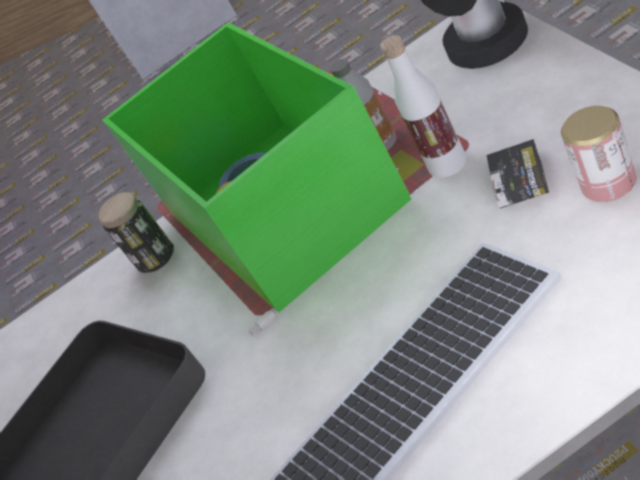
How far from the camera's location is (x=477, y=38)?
162.5 cm

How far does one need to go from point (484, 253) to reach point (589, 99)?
0.323 m

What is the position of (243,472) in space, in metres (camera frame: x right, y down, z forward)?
(-0.096, 0.293, 1.261)

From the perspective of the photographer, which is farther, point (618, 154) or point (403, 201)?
point (403, 201)

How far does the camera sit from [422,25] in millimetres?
3020

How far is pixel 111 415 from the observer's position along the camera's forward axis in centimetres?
143.6

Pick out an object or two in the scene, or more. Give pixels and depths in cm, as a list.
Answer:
- plug (262, 323): 142.0 cm
- jar (136, 232): 157.6 cm

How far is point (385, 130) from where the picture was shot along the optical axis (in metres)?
1.572

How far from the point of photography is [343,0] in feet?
10.947

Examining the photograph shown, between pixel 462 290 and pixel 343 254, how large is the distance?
226 millimetres

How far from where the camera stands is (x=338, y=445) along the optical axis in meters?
1.204

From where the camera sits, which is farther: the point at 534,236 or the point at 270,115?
the point at 270,115

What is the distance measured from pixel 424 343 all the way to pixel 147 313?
50.7 cm

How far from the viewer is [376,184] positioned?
1434 millimetres

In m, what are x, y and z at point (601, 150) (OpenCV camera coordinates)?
(0.351, -0.112, 1.248)

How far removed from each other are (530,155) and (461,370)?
0.355 metres

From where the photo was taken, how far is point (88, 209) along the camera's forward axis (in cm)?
311.6

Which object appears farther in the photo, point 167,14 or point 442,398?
point 167,14
